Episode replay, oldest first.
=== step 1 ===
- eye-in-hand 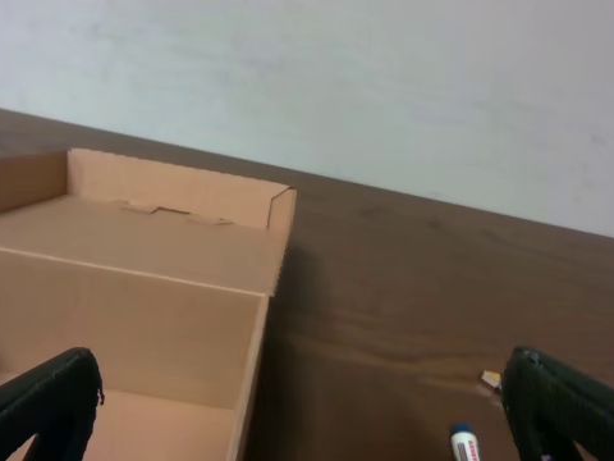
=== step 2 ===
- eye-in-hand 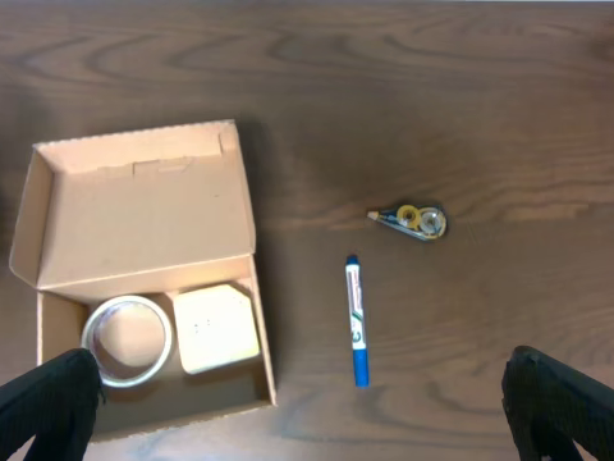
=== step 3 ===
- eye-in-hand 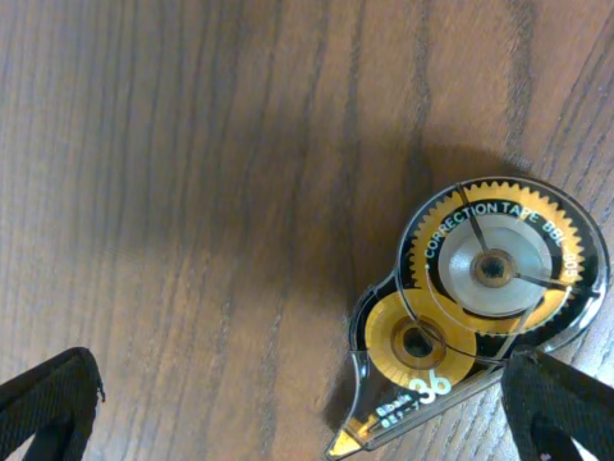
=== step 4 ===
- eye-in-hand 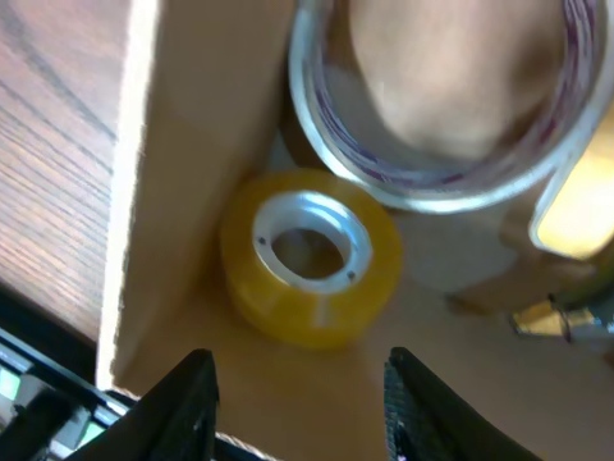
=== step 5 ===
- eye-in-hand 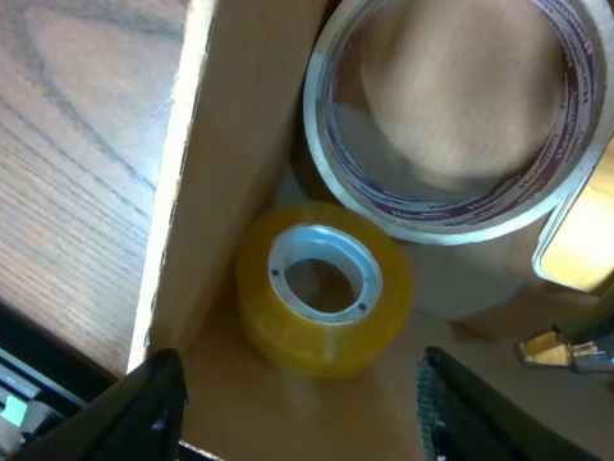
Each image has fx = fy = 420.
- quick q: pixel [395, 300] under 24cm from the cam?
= Yep.
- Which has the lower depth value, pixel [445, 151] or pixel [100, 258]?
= pixel [445, 151]
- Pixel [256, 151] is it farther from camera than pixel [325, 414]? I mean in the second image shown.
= Yep.
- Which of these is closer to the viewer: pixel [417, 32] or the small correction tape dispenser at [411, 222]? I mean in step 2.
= small correction tape dispenser at [411, 222]
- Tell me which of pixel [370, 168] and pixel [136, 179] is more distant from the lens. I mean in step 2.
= pixel [370, 168]
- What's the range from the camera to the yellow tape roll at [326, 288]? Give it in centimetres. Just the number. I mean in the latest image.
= 15.2
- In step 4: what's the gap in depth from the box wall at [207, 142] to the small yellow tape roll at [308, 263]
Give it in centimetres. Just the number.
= 4.0
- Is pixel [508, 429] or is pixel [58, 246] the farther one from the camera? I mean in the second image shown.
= pixel [508, 429]
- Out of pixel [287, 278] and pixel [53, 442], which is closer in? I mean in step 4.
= pixel [287, 278]
